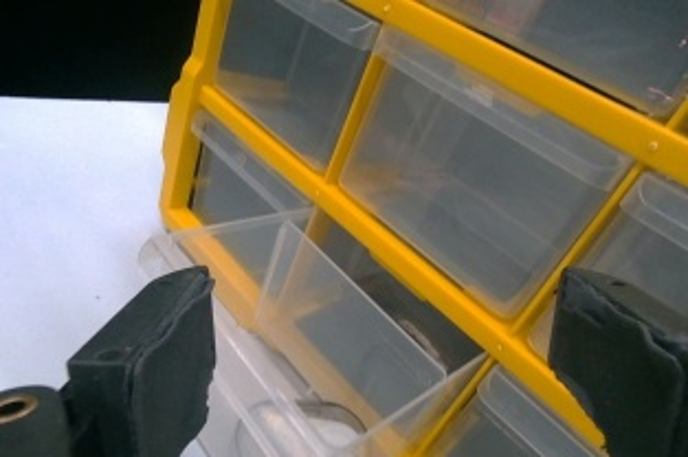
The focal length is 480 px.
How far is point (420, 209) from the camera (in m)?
0.225
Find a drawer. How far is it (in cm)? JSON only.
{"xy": [478, 174], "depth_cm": 20.2}
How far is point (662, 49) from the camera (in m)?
0.155
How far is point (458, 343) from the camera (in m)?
0.222
